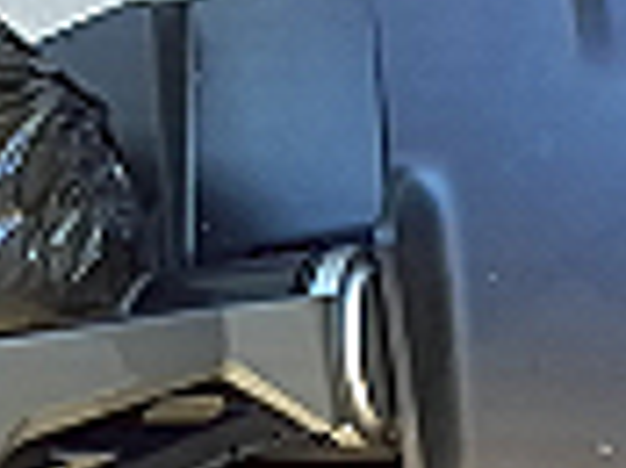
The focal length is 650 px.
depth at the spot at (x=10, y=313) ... 13.0in
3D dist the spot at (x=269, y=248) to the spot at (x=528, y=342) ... 8.0in
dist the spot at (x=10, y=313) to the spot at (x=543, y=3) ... 14.1in
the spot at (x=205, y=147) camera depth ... 21.2in
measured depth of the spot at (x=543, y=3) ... 16.1in
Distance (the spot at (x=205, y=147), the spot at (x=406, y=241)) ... 8.0in
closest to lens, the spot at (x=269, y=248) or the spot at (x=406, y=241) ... the spot at (x=406, y=241)
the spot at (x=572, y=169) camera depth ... 15.6in
